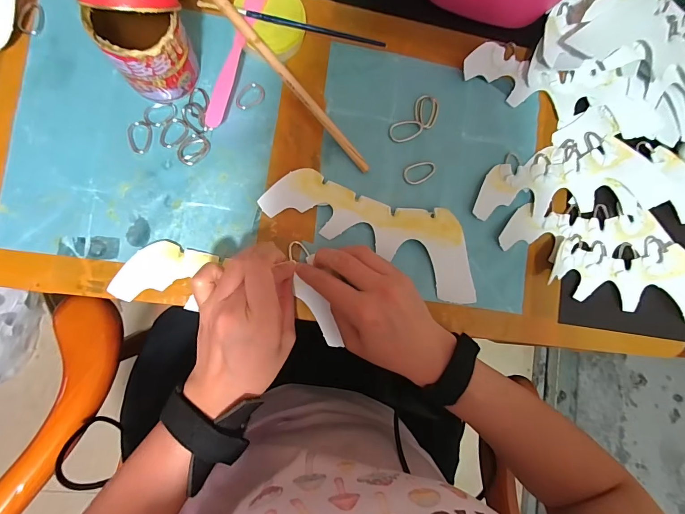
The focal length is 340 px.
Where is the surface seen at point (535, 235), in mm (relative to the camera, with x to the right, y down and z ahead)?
(206, -23, 366)

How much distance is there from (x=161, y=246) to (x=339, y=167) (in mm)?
180

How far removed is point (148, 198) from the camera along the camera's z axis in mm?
315

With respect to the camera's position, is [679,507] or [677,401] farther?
[677,401]

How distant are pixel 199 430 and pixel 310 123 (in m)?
0.283

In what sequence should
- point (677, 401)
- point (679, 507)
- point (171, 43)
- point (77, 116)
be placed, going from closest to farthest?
1. point (171, 43)
2. point (77, 116)
3. point (679, 507)
4. point (677, 401)

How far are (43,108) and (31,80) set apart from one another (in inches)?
1.07

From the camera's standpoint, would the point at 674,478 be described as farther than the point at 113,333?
Yes

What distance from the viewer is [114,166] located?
0.311 metres

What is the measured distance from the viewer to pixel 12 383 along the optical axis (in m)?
0.917

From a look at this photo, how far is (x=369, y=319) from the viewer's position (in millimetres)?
275

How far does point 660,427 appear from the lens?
2.715 feet

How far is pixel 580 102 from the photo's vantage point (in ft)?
1.256

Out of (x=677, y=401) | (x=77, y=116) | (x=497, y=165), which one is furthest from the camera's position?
(x=677, y=401)

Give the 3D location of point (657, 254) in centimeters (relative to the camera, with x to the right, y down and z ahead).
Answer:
(35.3, -0.3, 38.6)

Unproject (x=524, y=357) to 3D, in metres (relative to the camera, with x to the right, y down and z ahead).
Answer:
(0.638, 0.350, 1.205)

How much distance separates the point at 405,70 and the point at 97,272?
35.2 cm

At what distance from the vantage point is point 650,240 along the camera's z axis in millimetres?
390

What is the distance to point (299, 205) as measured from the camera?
0.330 meters

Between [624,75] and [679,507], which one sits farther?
[679,507]

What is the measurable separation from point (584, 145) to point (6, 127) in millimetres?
564

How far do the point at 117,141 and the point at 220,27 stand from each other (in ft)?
0.478

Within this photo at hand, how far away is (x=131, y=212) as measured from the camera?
31.1cm
